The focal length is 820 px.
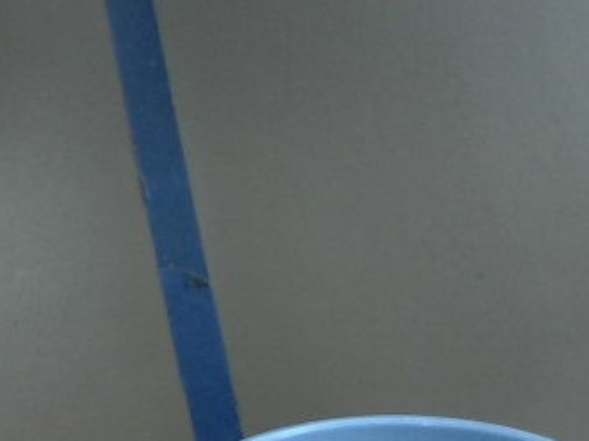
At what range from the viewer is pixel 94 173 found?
17.7 centimetres

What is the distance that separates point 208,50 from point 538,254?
0.088 m

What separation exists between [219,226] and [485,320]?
6.4cm

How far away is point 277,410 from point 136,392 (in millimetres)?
30

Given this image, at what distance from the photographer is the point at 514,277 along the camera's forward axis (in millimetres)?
186

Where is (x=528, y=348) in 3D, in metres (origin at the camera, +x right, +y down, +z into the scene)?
(0.054, 0.029, 0.184)

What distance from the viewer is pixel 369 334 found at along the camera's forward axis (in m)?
0.180

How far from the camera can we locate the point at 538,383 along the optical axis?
0.602ft

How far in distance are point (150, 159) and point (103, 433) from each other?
5.9 cm

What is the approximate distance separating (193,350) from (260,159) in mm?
44

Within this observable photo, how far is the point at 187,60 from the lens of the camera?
0.600 ft

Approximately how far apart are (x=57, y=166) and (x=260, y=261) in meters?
0.047

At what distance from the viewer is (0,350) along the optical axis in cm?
16.9

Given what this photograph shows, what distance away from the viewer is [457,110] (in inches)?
7.49

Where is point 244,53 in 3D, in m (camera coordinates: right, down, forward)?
(-0.011, -0.037, 0.185)

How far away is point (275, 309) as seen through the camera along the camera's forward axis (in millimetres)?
178

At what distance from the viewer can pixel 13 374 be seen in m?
0.168

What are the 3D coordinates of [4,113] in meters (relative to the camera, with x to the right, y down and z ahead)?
(-0.060, -0.022, 0.176)

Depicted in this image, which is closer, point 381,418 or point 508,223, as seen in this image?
point 381,418
